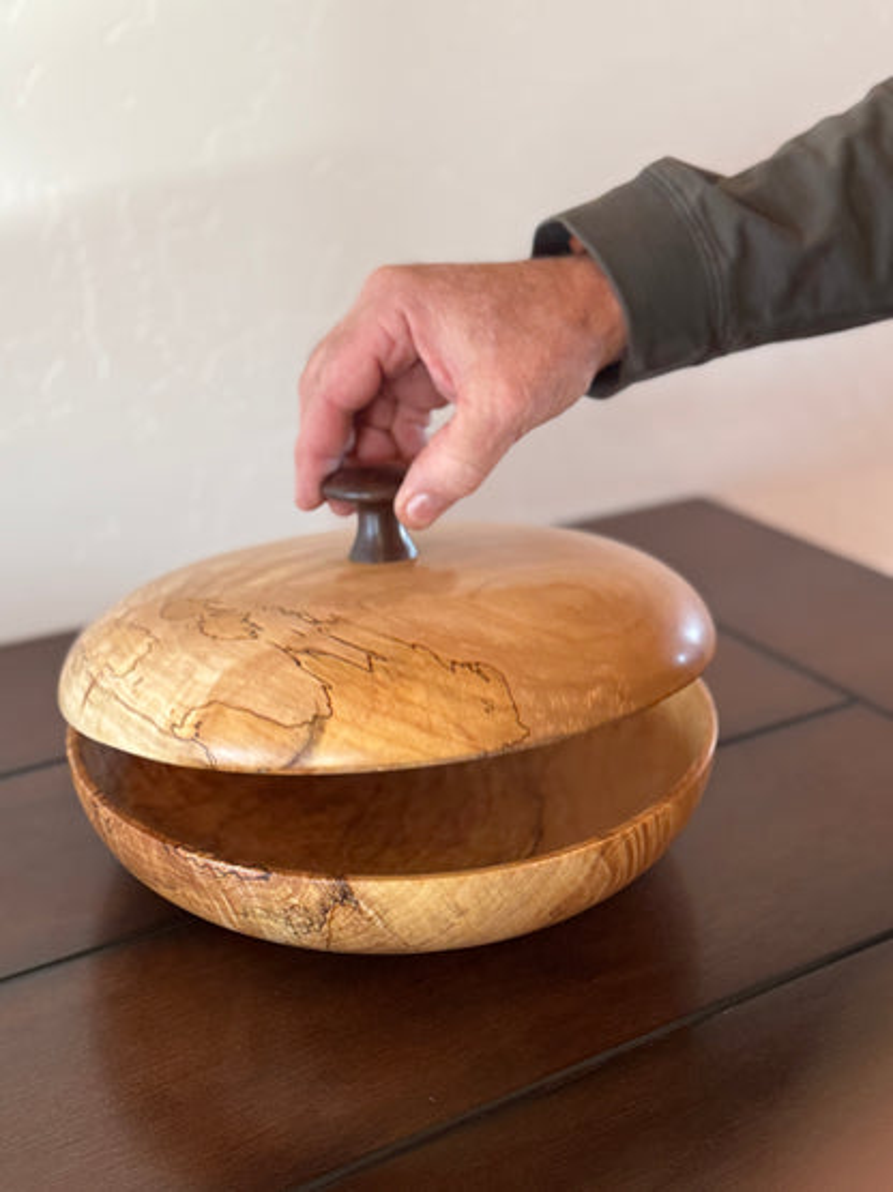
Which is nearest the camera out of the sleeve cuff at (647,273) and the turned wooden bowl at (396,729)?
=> Looks like the turned wooden bowl.
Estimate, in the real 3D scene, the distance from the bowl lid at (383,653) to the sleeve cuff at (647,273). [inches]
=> Just about 10.1 in.
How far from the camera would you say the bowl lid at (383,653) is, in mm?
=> Close to 821 mm.
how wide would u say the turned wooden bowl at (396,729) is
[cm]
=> I'd estimate 27.3 cm.
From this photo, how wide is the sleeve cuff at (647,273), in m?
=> I'd say 0.092 m.
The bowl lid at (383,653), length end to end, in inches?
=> Roughly 10.7 in at its longest.
